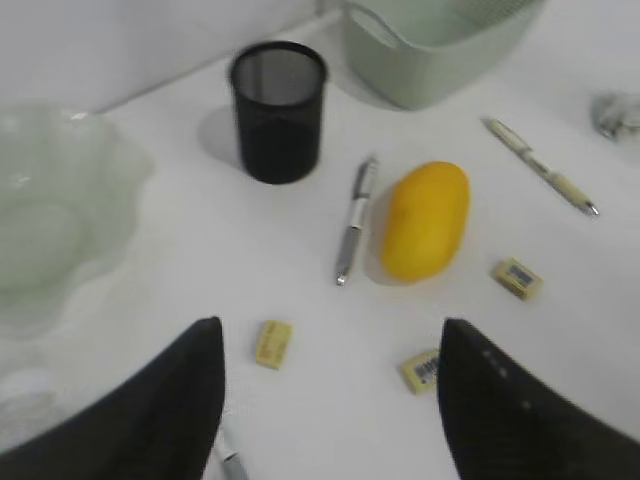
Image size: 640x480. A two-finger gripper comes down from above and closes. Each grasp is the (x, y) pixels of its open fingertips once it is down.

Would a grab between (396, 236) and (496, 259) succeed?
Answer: No

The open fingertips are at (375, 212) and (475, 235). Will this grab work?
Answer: Yes

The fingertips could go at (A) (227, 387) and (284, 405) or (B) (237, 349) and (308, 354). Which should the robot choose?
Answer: B

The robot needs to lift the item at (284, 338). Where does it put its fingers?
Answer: [[246, 337], [301, 354]]

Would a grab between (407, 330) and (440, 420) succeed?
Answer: Yes

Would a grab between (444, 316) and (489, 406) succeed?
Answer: No

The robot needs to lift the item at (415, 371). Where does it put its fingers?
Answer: [[382, 369], [452, 373]]

